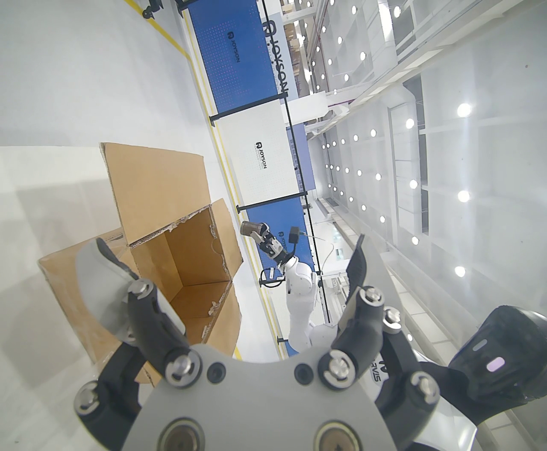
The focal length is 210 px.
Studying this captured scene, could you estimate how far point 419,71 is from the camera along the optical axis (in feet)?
13.863

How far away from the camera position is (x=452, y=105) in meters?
3.810

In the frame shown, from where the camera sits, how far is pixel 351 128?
7.021 m

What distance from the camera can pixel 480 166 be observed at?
354.1cm

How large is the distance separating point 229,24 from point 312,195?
19.319 ft

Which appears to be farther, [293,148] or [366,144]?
[366,144]

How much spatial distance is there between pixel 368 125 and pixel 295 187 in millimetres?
4980

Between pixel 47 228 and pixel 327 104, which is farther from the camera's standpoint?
pixel 327 104

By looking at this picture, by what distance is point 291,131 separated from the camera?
9.488 feet

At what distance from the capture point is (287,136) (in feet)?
9.451

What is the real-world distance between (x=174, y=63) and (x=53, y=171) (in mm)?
2673

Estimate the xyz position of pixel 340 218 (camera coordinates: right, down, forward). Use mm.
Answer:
(2938, -417, 7588)

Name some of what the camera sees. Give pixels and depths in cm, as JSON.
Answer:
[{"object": "box", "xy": [193, 247], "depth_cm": 56.3}, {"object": "cylinder", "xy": [249, 229], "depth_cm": 70.1}]

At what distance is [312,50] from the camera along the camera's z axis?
6548mm

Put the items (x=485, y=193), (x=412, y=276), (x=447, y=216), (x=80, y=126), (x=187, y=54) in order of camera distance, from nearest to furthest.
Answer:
(x=80, y=126) < (x=187, y=54) < (x=485, y=193) < (x=447, y=216) < (x=412, y=276)

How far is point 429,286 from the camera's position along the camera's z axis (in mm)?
5125

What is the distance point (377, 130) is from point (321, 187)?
8.666 ft

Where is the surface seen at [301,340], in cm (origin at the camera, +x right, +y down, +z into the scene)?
(14.3, 39.3, 71.6)
